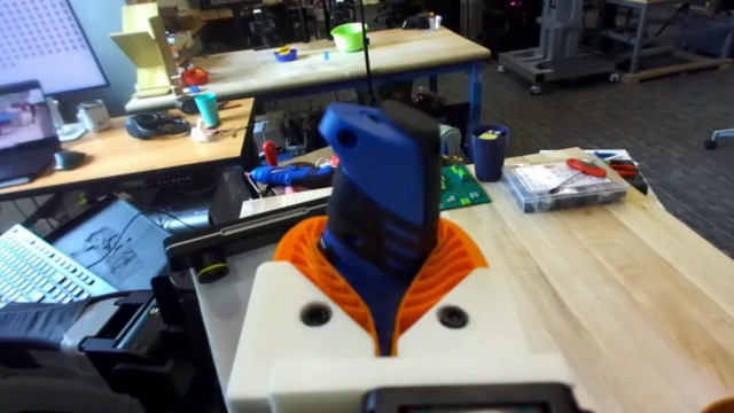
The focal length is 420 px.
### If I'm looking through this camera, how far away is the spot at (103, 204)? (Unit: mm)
915 mm.

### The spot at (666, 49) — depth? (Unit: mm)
3848 mm.

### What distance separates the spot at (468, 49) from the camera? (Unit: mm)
2388 mm.

